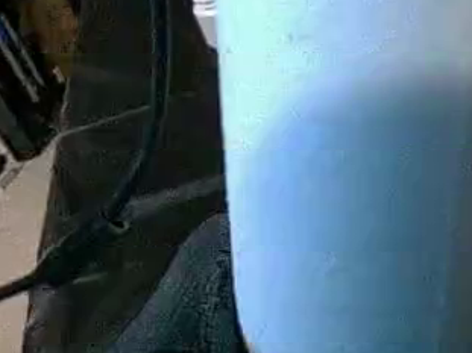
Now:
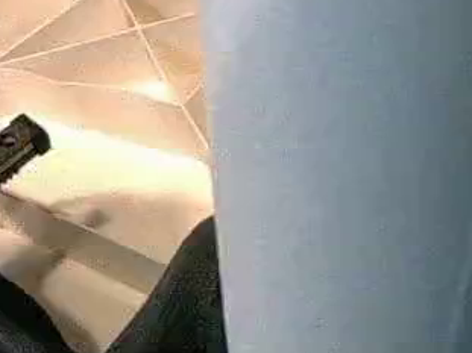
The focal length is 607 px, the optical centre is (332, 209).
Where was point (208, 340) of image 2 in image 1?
on the gripper
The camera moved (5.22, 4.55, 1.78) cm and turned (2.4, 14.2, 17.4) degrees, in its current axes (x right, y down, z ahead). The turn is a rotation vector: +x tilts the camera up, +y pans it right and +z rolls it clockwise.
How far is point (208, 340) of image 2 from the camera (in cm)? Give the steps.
Same point in image 1: it moves with the camera, so can't triangulate
Depth ~ 7.3 cm
